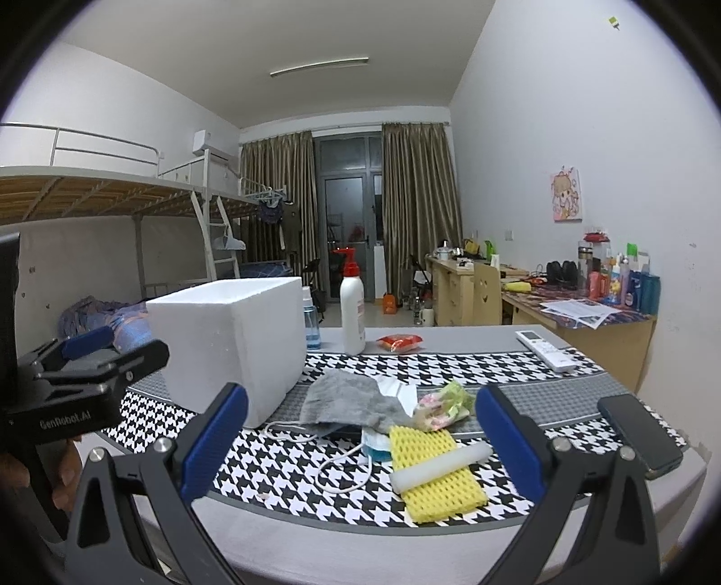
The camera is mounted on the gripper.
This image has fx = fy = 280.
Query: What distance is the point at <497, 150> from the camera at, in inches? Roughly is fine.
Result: Estimated at 81 inches.
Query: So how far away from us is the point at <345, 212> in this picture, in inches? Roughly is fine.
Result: I'd estimate 160 inches.
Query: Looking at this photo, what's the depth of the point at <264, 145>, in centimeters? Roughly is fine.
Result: Somewhere near 375 centimeters.
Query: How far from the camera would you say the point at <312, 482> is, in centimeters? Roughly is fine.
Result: Roughly 22 centimeters from the viewpoint.
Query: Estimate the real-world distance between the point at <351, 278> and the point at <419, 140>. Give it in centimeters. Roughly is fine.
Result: 397 centimeters or so.
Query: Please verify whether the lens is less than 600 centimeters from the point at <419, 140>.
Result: Yes.
